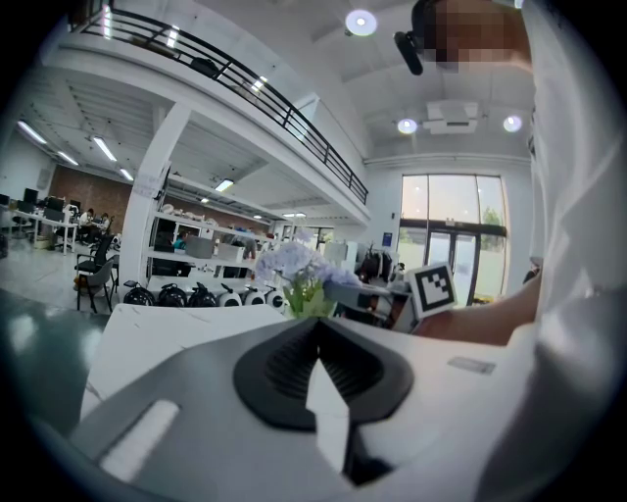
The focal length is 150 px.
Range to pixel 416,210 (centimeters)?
416.5 centimeters
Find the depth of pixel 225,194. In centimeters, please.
163.0 centimeters
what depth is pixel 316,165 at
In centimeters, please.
252.7 centimeters
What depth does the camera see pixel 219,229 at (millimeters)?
1619 millimeters
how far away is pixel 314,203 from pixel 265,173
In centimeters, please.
156.7 centimeters
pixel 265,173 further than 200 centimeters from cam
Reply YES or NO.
YES
